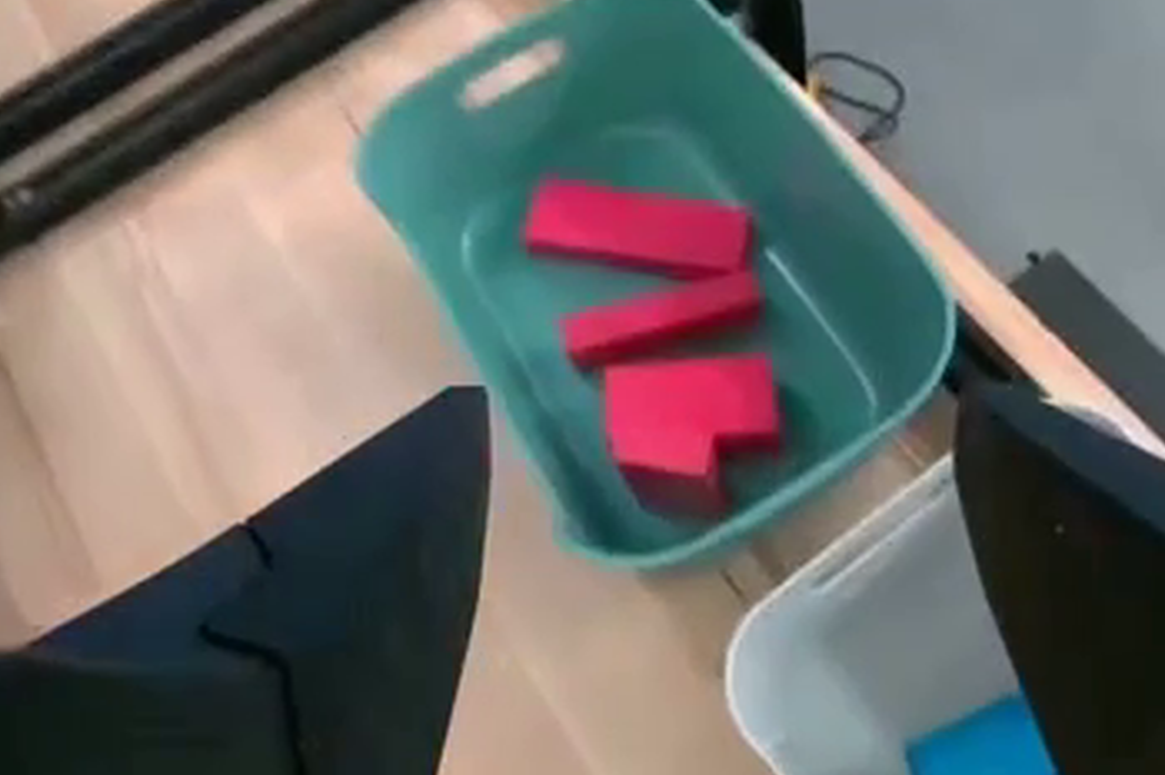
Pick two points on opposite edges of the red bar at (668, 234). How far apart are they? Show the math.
Physical size: about 9.2 cm
Edges: (527, 213), (748, 246)
Size in the image = sqrt((748 - 527)^2 + (246 - 213)^2) = 223 px
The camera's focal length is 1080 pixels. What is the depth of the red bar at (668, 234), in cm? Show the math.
Distance = focal length * physical size / size in the image = 1080 * 9.2 / 223 = 44.6 cm
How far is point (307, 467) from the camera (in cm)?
42.6
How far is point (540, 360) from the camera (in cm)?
43.0
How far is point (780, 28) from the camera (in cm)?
47.2
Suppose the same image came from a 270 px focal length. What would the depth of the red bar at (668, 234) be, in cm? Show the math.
Distance = focal length * physical size / size in the image = 270 * 9.2 / 223 = 11.1 cm
